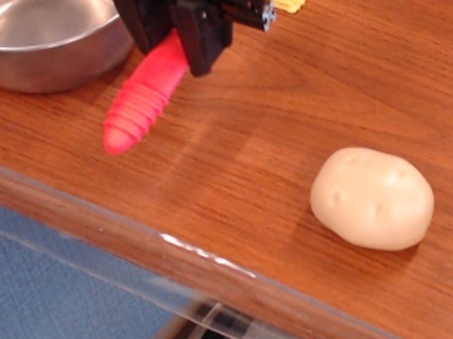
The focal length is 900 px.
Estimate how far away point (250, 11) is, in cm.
37.9
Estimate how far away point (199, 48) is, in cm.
40.1
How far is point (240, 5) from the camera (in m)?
0.38
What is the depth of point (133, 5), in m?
0.40
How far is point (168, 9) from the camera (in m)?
0.43
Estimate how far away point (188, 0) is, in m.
0.38
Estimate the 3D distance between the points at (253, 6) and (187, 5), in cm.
2.9
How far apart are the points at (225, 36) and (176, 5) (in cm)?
4.5
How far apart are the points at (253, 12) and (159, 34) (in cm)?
6.8
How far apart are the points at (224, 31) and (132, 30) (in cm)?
4.2
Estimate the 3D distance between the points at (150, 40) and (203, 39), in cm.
3.9
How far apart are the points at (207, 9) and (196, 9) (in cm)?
0.7
